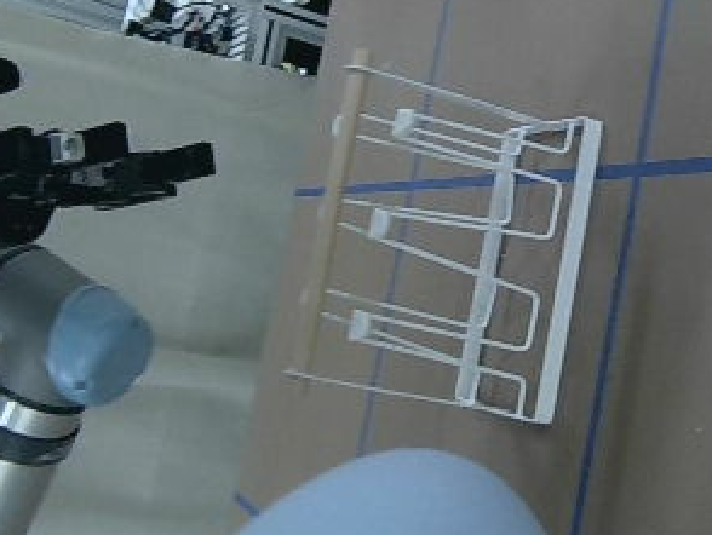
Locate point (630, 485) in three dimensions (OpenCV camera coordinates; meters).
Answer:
(0.175, 0.140, 0.704)

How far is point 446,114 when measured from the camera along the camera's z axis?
110.2 cm

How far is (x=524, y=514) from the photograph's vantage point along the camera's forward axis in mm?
189

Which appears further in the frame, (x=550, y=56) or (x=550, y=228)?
(x=550, y=56)

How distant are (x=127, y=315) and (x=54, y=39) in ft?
4.01

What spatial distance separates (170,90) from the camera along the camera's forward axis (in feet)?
6.15

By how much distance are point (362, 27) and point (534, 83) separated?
520mm

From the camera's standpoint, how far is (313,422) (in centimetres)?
129.5

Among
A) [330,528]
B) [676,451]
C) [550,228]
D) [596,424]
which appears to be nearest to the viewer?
[330,528]

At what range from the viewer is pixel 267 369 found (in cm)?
150.6

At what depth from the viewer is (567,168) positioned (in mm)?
853

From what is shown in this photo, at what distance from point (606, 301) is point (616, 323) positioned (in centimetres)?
2.1

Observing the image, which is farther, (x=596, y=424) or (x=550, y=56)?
(x=550, y=56)

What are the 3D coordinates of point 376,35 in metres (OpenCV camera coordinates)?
(0.025, -0.283, 1.359)

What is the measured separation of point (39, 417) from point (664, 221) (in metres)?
0.41

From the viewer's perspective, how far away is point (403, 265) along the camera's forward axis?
113.7 centimetres

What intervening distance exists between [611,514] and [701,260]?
0.579 ft

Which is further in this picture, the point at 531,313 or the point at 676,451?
the point at 531,313

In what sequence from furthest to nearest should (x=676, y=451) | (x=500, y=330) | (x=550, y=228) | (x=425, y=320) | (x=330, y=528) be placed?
(x=425, y=320)
(x=500, y=330)
(x=550, y=228)
(x=676, y=451)
(x=330, y=528)

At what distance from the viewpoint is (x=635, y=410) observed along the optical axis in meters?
0.71

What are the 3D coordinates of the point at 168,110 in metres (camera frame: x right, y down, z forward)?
(-0.302, -0.257, 1.871)

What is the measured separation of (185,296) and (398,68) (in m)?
0.73

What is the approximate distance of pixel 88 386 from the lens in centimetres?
69.4
